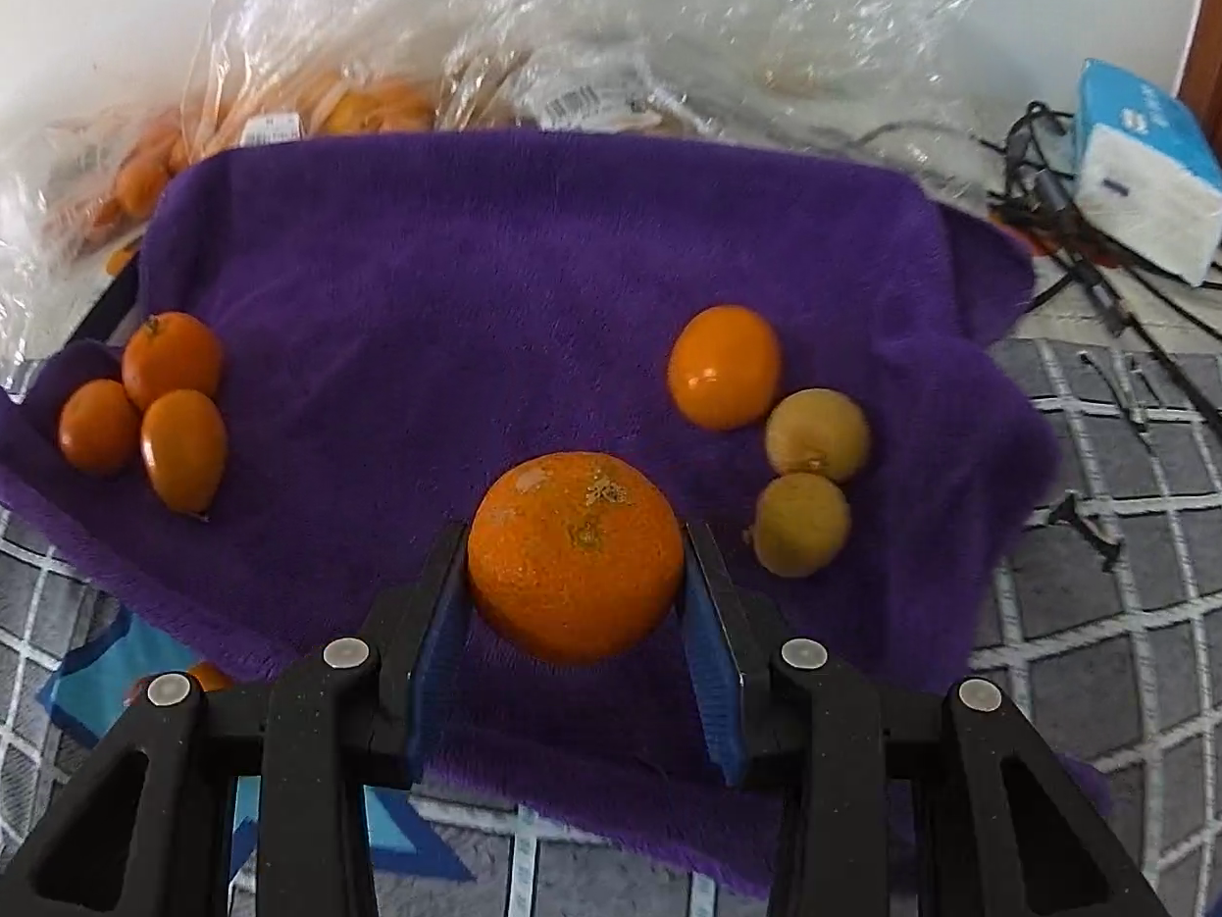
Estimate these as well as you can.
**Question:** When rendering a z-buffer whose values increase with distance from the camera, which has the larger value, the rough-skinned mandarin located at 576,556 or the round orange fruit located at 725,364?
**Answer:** the round orange fruit

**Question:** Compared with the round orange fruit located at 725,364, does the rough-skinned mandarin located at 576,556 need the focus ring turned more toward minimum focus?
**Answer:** yes

